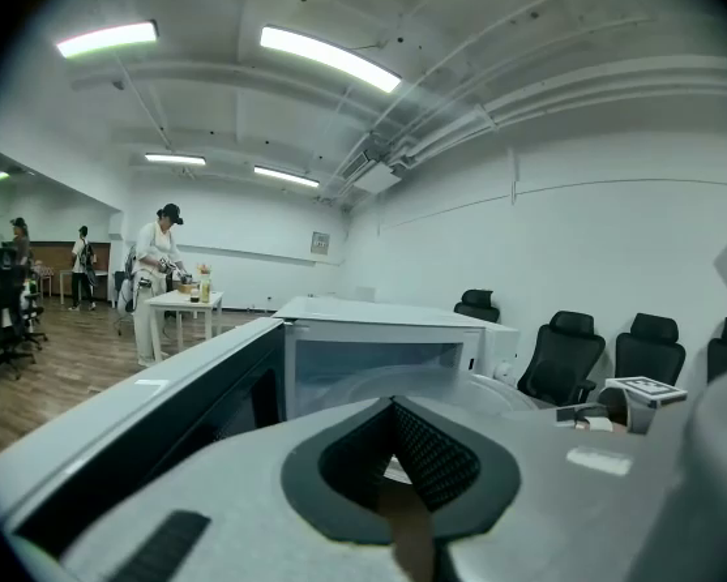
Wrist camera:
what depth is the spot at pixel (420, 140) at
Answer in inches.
91.6 in.

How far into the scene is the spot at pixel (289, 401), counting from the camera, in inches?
9.8 in.

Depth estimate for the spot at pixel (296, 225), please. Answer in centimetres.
500.4 cm.

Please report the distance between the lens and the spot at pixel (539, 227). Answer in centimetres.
134.4 cm.

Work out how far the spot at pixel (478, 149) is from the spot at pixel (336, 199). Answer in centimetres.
380.4 cm.

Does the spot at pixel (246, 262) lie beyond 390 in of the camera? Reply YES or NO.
NO.

